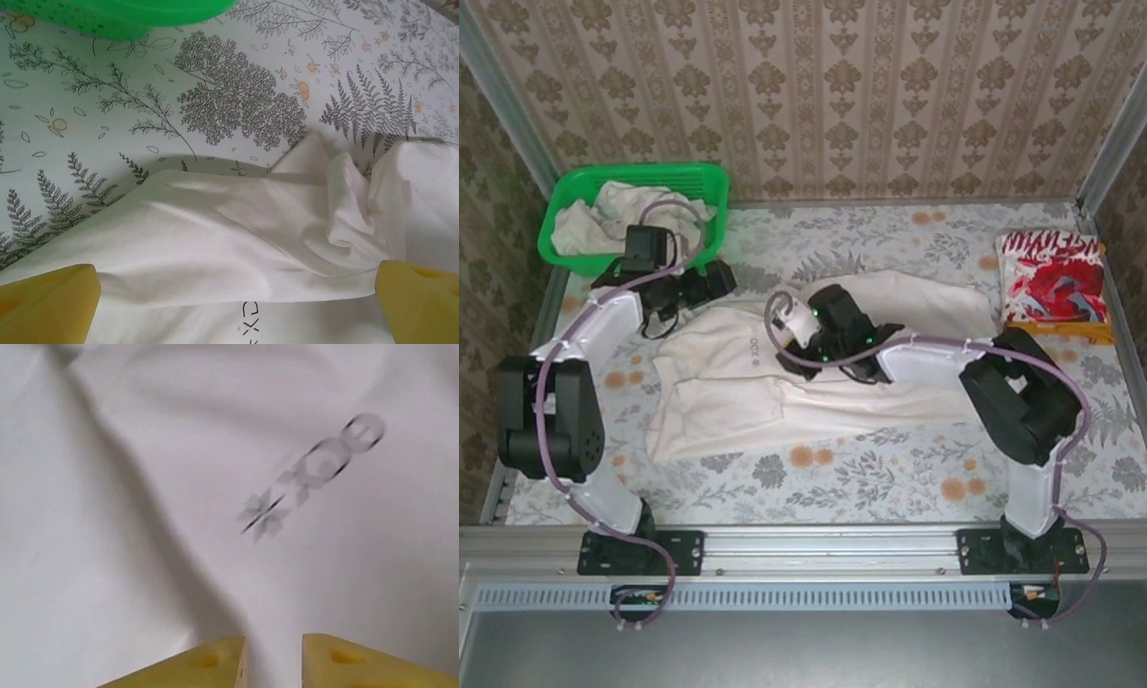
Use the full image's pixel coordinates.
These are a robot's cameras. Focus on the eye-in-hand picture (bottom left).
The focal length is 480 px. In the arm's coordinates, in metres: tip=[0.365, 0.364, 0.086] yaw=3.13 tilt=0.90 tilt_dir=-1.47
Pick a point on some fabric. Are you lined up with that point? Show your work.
Fabric: pixel (182, 366)
Spot straight below the gripper: (304, 676)
Error right in the picture ~ -0.047 m
Error up in the picture ~ 0.127 m
Picture right, in the arm's axes = (cos(yaw), sin(yaw)) = (cos(3.13), sin(3.13)) = (-1.000, 0.012)
Picture up, in the arm's axes = (-sin(yaw), cos(yaw)) = (-0.012, -1.000)
Move = error right * picture right + error up * picture up = -0.047 * (-1.000, 0.012) + 0.127 * (-0.012, -1.000) = (0.045, -0.128) m
Goal = tip + move = (0.365, 0.364) + (0.045, -0.128) = (0.410, 0.236) m
Distance to move = sqrt(0.045**2 + (-0.128)**2) = 0.136 m
Lined up (within 0.02 m)? 0.136 >= 0.02, so no
